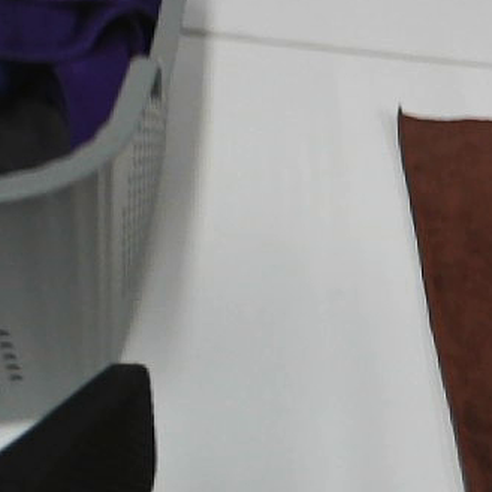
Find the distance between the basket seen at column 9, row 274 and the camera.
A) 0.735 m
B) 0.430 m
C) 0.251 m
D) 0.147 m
C) 0.251 m
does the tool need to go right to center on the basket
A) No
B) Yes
A) No
